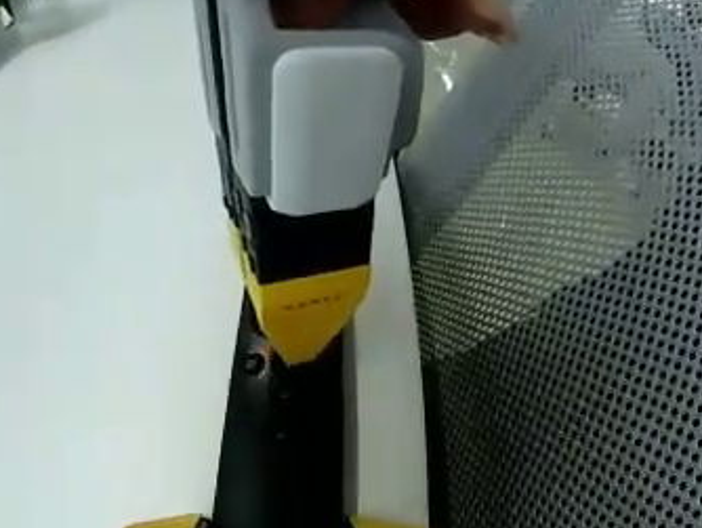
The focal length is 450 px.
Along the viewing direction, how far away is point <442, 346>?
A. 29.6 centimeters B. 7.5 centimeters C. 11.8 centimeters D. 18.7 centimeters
D. 18.7 centimeters
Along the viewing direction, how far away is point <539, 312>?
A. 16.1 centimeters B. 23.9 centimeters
A. 16.1 centimeters
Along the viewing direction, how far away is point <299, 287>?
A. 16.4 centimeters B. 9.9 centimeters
B. 9.9 centimeters
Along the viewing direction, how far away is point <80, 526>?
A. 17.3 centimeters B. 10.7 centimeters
B. 10.7 centimeters
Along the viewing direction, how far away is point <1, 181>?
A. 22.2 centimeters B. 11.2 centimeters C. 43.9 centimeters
A. 22.2 centimeters
